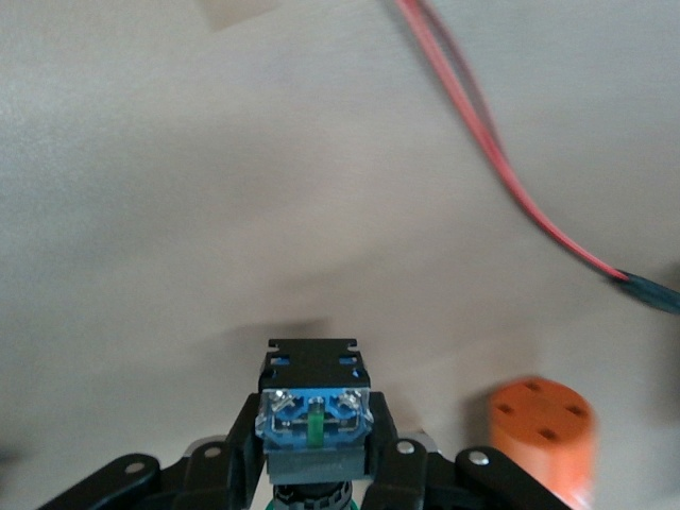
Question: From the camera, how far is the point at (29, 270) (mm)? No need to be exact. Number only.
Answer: 146

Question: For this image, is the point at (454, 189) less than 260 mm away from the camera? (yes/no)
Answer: Yes

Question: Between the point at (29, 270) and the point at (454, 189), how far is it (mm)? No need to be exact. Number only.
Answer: 161

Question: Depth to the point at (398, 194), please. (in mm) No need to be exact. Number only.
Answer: 161

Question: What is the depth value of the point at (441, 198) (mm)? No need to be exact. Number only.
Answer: 165

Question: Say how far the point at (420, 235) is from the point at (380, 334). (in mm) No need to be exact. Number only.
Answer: 48

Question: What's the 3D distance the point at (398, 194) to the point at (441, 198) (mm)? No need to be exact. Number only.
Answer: 18

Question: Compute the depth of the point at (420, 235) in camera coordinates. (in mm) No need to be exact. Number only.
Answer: 169

